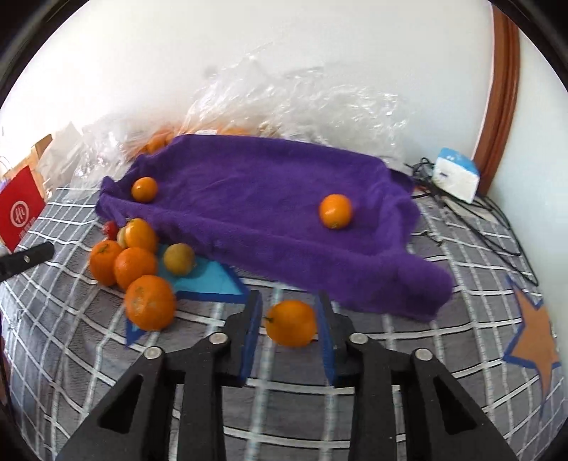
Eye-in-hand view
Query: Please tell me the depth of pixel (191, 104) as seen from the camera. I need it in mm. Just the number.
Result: 352
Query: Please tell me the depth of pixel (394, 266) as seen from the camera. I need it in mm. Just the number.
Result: 138
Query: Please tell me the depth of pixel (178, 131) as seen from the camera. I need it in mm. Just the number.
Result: 372
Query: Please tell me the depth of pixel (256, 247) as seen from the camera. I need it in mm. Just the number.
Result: 159
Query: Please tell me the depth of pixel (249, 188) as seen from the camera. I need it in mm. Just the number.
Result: 257
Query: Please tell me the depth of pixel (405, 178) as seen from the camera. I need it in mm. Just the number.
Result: 271
